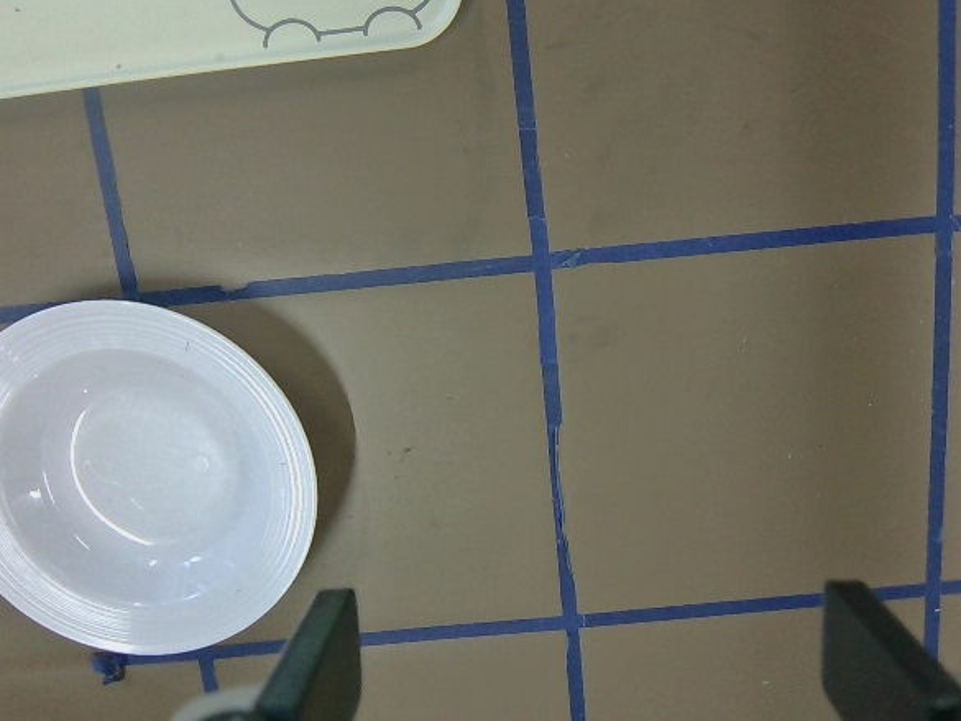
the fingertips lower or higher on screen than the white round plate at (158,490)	Lower.
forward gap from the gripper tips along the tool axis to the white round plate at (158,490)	312 mm.
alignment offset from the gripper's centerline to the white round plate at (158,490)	246 mm left; 74 mm down.
